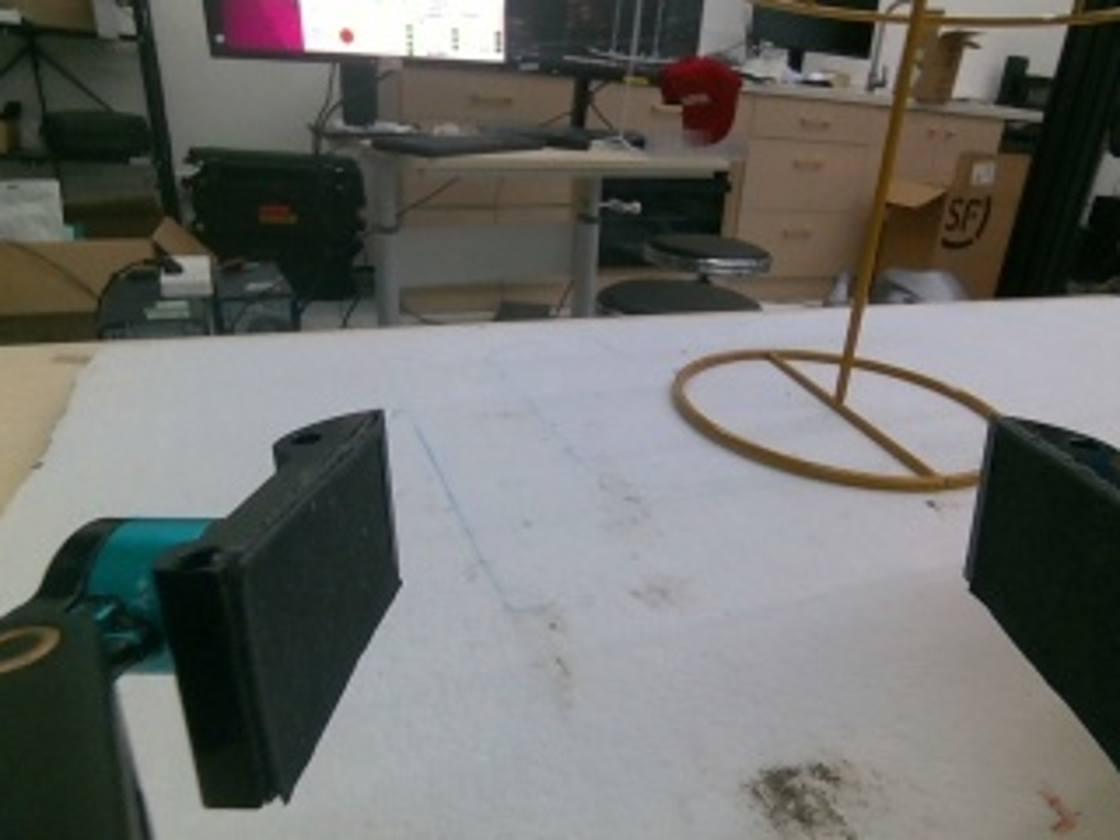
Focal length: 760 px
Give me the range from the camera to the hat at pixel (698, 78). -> The depth is 1679 millimeters.
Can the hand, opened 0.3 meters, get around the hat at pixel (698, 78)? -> Yes
